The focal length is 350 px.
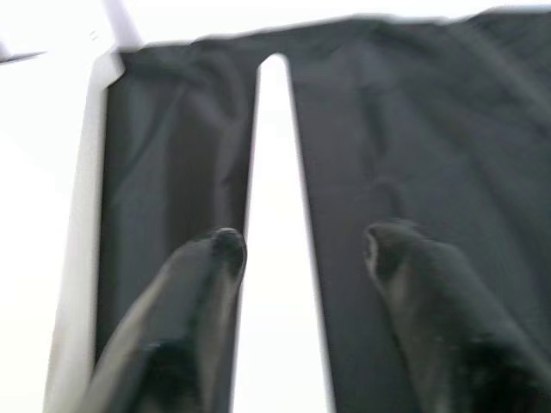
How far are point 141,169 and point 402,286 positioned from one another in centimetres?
28.7

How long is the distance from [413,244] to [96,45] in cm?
42.0

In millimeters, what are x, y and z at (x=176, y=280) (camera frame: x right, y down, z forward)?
(-20, 16, 68)

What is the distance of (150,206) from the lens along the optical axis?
0.954ft

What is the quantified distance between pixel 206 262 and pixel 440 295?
48mm

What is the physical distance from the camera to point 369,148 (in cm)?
32.0

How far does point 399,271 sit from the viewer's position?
7.9 centimetres

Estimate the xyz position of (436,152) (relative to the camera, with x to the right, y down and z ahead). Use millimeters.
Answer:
(144, -44, 304)

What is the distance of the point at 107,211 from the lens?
289 mm

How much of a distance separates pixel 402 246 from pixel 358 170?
0.230 metres

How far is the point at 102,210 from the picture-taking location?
28.9 cm

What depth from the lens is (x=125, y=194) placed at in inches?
11.72

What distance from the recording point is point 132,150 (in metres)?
0.329

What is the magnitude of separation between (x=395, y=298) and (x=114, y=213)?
264mm

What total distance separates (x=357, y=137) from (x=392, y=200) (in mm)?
79

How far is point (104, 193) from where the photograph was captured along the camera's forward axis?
0.301m

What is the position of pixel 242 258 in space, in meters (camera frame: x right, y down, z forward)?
(-0.009, 0.015, 0.094)

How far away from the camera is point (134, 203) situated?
0.959 feet
